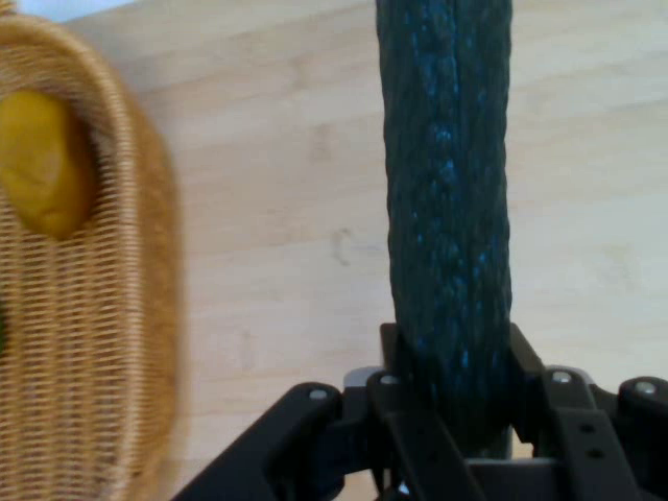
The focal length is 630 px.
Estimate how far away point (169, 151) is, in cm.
41.7
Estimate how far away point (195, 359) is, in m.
0.389
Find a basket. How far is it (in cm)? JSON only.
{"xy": [95, 344], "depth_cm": 39.2}
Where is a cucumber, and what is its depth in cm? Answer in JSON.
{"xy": [447, 208], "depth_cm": 14.5}
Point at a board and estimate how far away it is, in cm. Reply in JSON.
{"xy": [281, 239], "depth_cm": 38.4}
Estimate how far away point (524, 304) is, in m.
0.335
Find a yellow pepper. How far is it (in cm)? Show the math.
Position in the image: (43, 162)
Opposite edges: (49, 95), (49, 236)
Size in pixels = 236 − 95 = 141 px
Actual size ≈ 8.5 cm
Depth = focal length × actual size / size in pixels = 630 × 8.5 / 141 = 38.0 cm
